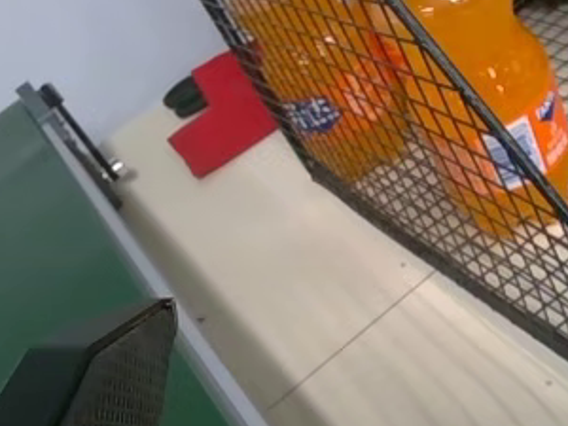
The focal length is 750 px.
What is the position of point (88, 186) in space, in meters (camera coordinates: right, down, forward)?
(-0.107, -0.014, 0.419)

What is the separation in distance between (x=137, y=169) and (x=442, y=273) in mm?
312

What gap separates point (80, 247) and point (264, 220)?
124mm

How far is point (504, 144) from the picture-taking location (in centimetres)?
21.1

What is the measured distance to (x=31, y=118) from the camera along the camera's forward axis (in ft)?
1.809

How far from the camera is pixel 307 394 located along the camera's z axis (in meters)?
0.329

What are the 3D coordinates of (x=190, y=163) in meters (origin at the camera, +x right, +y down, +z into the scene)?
(-0.066, -0.034, 0.538)

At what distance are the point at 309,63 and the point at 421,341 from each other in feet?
0.484

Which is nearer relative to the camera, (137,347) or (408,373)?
(137,347)

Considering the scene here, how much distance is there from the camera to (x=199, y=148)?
54.4 centimetres

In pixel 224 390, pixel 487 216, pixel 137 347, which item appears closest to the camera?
pixel 137 347

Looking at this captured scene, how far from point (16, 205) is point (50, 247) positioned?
79 mm

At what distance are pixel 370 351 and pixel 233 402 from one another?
0.362 feet

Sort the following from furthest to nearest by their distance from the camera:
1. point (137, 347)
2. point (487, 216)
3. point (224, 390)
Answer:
1. point (487, 216)
2. point (224, 390)
3. point (137, 347)

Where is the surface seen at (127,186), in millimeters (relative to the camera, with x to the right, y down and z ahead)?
(-116, -19, 572)

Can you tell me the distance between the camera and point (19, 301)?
34.8 cm

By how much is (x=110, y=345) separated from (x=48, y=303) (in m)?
0.263

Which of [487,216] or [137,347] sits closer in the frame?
[137,347]

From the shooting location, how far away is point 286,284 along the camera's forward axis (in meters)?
0.393

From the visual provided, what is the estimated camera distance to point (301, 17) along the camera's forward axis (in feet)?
1.164

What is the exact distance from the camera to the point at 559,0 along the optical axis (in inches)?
17.92

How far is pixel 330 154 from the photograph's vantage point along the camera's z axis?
0.417 meters
